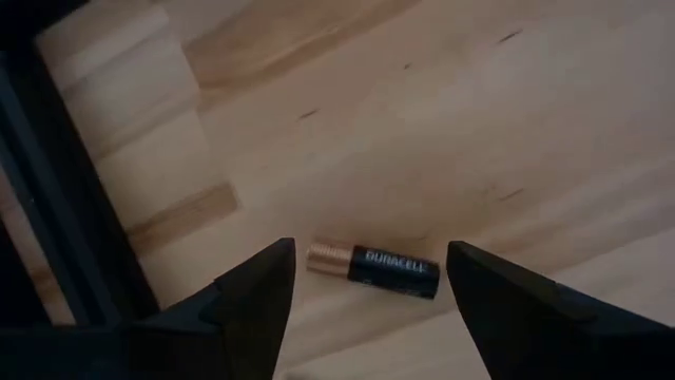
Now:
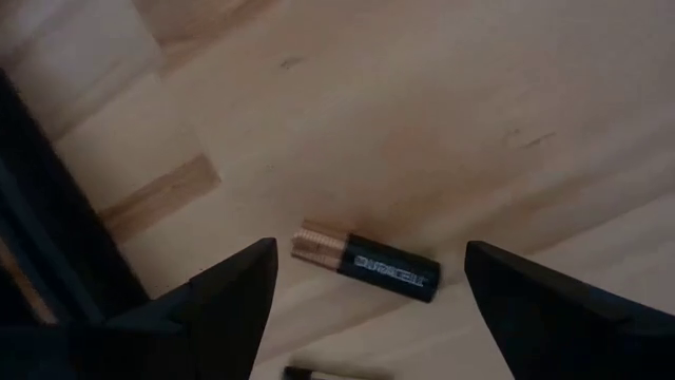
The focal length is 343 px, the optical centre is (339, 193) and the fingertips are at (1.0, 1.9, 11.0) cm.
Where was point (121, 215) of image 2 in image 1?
[145, 232]
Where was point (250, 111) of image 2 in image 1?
[272, 149]
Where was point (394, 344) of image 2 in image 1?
[393, 362]
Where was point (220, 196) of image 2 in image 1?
[239, 219]
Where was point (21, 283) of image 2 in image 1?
[46, 290]
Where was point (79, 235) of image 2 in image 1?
[107, 248]
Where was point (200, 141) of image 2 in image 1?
[224, 172]
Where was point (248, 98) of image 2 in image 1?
[271, 138]
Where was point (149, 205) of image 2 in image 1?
[172, 223]
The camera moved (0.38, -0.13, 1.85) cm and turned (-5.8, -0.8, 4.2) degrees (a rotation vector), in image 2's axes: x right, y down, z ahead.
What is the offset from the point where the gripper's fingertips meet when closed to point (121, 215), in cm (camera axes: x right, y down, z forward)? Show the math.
Match in image 1: (145, 232)
Lens distortion: small
With the camera's turn undone = (145, 232) rotated by (5.8, 0.8, -4.2) degrees = (155, 211)
Disparity in x = 155 − 121 = 34 px
Pixels from centre = 155 − 339 = -184 px
Depth = (focal length × move right − pixels from centre × move ahead) ÷ disparity = (343 × 0.38 − (-184) × 1.85) ÷ 34 = (130.34 − (-340.4)) ÷ 34 = 470.74 ÷ 34 = 13.8 cm
Right of the camera = (x − centre x) × depth ÷ focal length = (121 − 339) × 13.8 ÷ 343 = -8.8 cm
Down from the camera = (y − centre y) × depth ÷ focal length = (215 − 193) × 13.8 ÷ 343 = 0.9 cm
Offset = (right, down, depth) − fingertips = (-8.8, 0.9, 13.8) − (1.0, 1.9, 11.0) = (-9.8, -1.0, 2.8) cm
Between the fingers? no
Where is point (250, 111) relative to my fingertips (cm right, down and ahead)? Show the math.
Match in image 1: (272, 149)
Lens distortion: small
With the camera's turn undone = (272, 149) rotated by (5.8, 0.8, -4.2) degrees = (271, 118)
Disparity in x = 271 − 250 = 21 px
Pixels from centre = 271 − 339 = -68 px
Depth = (focal length × move right − pixels from centre × move ahead) ÷ disparity = (343 × 0.38 − (-68) × 1.85) ÷ 21 = (130.34 − (-125.8)) ÷ 21 = 256.14 ÷ 21 = 12.2 cm
Right of the camera = (x − centre x) × depth ÷ focal length = (250 − 339) × 12.2 ÷ 343 = -3.2 cm
Down from the camera = (y − centre y) × depth ÷ focal length = (111 − 193) × 12.2 ÷ 343 = -2.9 cm
Offset = (right, down, depth) − fingertips = (-3.2, -2.9, 12.2) − (1.0, 1.9, 11.0) = (-4.2, -4.8, 1.2) cm
Between the fingers? no
